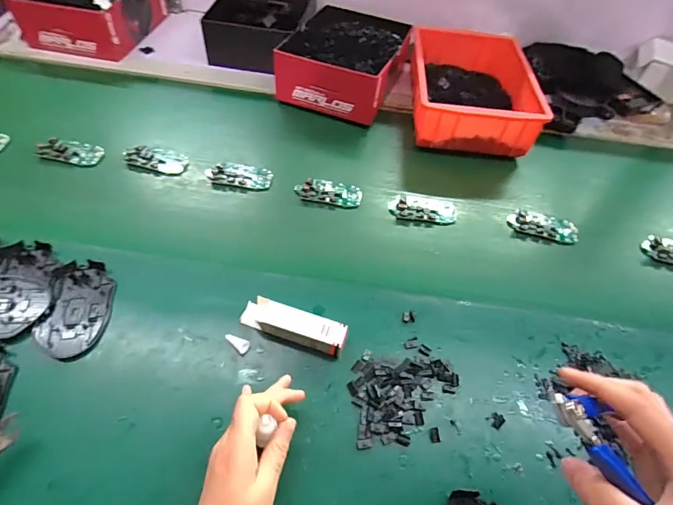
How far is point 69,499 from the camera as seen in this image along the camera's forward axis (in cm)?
35.7

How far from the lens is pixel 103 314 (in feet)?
1.500

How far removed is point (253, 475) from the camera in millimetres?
327

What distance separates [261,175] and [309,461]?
0.401 metres

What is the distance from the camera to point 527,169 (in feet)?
3.828

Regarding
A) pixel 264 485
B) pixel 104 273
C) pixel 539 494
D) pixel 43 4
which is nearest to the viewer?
pixel 264 485

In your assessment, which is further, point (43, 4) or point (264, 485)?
point (43, 4)

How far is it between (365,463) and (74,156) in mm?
598

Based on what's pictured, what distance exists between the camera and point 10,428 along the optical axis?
14.84 inches

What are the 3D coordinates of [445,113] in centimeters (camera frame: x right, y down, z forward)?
(17.3, -21.9, 63.2)

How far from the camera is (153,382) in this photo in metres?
0.419

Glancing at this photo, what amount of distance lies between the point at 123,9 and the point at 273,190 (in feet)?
1.595

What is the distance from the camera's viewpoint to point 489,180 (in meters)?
0.724

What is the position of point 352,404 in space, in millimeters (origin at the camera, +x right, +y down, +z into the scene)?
(17, 161, 421)

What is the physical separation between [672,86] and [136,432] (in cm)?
108.8

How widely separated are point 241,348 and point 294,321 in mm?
65

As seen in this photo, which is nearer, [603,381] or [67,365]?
[603,381]

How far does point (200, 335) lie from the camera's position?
1.484ft

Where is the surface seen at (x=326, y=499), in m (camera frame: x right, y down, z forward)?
(-0.009, 0.230, 0.372)

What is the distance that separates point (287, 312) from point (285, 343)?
0.122 feet

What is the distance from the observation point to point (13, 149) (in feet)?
2.009

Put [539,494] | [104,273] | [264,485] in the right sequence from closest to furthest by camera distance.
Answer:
[264,485], [539,494], [104,273]

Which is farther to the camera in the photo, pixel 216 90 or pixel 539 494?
pixel 216 90
